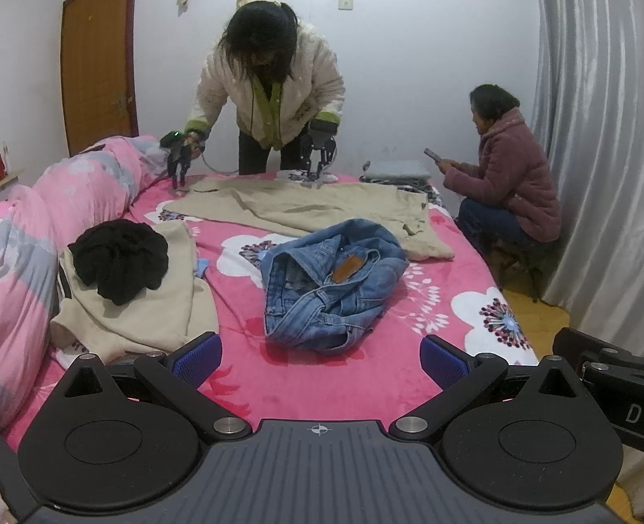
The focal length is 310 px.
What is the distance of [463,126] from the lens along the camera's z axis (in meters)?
1.602

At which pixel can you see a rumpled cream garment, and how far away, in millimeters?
(154, 310), 439 millimeters

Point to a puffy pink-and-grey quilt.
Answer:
(44, 224)

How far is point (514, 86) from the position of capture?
4.553 feet

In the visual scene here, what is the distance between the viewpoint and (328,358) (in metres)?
0.434

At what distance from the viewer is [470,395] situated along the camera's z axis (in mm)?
73

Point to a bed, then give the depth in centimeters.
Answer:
[319,389], 38.9 centimeters

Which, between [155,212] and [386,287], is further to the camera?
[155,212]

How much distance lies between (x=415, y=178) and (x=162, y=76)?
175.6 centimetres

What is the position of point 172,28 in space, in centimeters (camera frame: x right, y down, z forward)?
(-96.2, -151.9, 137.7)

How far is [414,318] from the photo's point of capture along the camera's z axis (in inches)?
19.66

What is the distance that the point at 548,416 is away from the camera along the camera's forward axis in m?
0.054

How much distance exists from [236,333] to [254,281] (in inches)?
5.38

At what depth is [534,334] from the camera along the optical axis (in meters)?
1.142

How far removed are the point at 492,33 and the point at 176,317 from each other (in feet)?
6.911

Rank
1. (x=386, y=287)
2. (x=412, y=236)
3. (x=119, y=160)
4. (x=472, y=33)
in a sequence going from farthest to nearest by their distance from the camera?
(x=472, y=33), (x=119, y=160), (x=412, y=236), (x=386, y=287)

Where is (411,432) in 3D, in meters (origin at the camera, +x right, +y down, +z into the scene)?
(0.020, 0.039, 0.060)

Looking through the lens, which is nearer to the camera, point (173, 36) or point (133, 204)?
point (133, 204)

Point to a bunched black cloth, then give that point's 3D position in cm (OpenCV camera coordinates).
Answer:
(119, 260), at (-34.5, -0.4, 44.1)

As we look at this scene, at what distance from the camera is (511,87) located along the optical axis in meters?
1.395

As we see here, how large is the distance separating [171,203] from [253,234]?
40.0 centimetres
